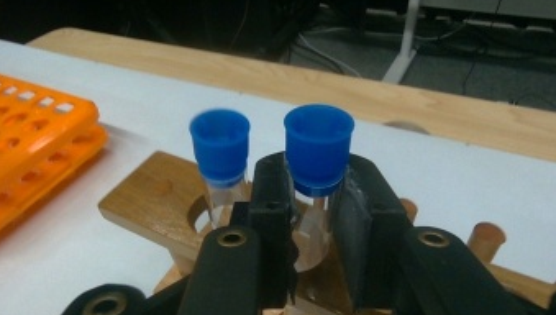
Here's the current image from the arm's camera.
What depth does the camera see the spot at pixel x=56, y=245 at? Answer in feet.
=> 0.7
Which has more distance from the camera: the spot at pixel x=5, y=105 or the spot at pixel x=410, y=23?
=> spot at pixel x=410, y=23
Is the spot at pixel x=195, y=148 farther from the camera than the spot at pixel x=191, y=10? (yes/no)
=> No.
